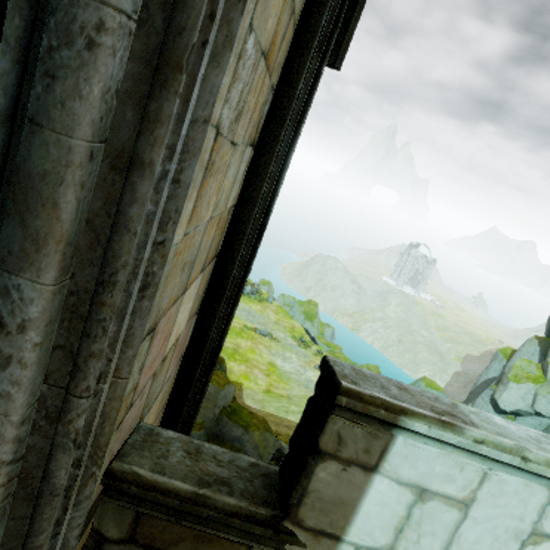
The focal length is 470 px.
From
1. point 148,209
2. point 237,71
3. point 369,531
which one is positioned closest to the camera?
point 148,209

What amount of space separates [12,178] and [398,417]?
5.78ft

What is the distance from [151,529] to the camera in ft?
7.65

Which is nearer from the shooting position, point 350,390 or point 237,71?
point 237,71

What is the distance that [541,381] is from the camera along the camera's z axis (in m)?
35.6

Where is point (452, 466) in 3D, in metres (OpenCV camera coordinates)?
(0.84, 0.91, 2.17)

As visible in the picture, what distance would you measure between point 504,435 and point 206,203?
75.0 inches

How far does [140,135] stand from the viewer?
1.17 metres

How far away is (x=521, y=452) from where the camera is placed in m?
2.16

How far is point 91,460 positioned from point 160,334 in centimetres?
96

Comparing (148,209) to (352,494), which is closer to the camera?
(148,209)

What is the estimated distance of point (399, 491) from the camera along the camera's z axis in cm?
222

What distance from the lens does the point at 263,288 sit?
6049cm

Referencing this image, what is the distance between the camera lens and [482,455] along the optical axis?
85.1 inches

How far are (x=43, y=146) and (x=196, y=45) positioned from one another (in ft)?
1.44

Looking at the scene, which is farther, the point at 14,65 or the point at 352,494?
the point at 352,494

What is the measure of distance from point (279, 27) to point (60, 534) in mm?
2604

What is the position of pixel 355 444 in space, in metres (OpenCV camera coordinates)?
(0.38, 0.79, 2.17)

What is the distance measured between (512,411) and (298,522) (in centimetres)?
3997

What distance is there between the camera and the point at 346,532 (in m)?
2.29

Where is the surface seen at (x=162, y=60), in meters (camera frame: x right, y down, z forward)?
(-0.26, -0.49, 1.13)

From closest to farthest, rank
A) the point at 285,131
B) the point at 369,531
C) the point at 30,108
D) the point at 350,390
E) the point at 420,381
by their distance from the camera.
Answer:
the point at 30,108, the point at 350,390, the point at 369,531, the point at 285,131, the point at 420,381

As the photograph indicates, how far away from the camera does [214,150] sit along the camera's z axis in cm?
207
